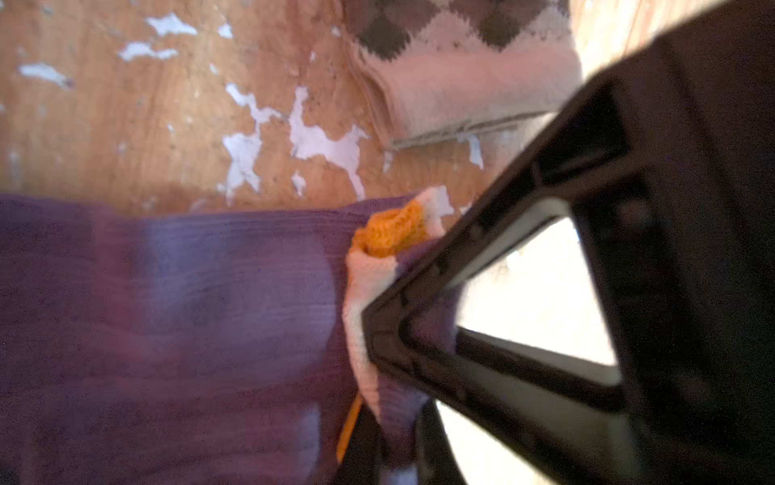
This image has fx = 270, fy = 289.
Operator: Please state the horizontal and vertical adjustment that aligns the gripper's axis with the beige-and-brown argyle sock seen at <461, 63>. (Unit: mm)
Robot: Aligning the claw with the beige-and-brown argyle sock seen at <461, 63> in the gripper's frame takes 23 millimeters to the right and 94 millimeters up.
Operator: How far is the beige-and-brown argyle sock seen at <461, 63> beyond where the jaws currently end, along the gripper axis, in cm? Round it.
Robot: Around 4 centimeters forward.
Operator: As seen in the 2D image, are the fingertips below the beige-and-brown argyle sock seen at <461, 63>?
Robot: Yes.
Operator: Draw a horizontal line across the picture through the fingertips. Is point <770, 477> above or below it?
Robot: Point <770, 477> appears below the fingertips in the picture.
